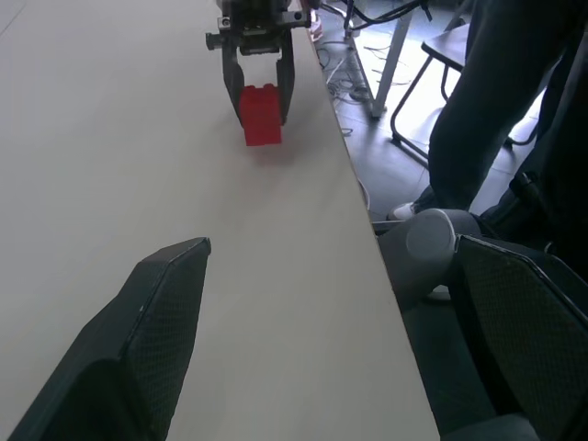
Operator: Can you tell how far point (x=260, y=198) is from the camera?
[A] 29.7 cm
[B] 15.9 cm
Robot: A
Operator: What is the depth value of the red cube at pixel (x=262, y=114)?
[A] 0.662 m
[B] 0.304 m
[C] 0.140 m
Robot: B
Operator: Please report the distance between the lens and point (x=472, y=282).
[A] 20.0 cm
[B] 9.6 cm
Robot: B
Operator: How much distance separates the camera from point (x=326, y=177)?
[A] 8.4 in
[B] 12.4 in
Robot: B
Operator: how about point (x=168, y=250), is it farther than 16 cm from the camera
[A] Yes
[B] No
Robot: B
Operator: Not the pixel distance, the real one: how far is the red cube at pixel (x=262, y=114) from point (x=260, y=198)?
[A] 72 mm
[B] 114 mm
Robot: A
